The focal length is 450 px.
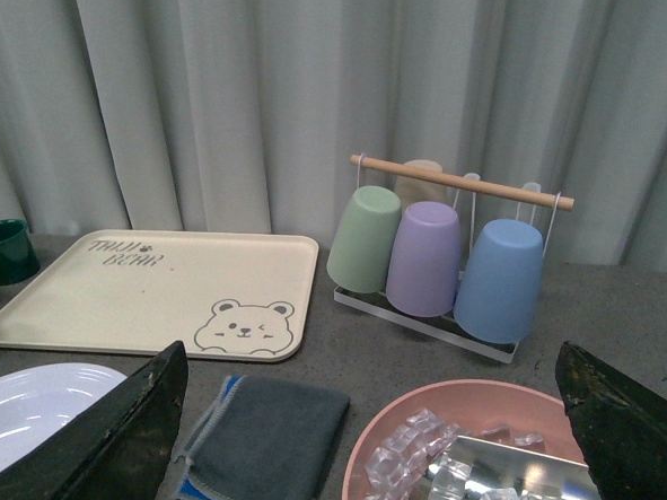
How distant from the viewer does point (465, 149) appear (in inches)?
24.57

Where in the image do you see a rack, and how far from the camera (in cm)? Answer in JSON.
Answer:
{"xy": [461, 182], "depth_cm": 51.0}

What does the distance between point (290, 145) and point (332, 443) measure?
1.369ft

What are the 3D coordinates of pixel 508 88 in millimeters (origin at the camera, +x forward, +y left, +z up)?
(614, -238, 220)

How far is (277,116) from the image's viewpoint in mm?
636

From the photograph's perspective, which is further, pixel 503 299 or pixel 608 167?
pixel 608 167

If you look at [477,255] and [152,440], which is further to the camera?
[477,255]

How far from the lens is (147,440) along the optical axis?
81mm

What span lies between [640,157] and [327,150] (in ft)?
1.391

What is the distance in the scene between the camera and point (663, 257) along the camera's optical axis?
2.248 ft

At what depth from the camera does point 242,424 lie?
0.402 m

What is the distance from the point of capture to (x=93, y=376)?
17.29 inches

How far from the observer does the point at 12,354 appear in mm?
509

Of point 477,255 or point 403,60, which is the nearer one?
point 477,255

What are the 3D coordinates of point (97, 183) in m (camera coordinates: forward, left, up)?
(0.693, 0.369, 0.104)

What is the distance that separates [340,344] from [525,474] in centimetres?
26.2

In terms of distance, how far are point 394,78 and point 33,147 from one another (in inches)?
21.77

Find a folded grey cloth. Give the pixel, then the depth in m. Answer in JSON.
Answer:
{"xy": [270, 433], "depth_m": 0.394}

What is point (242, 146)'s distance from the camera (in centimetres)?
63.8
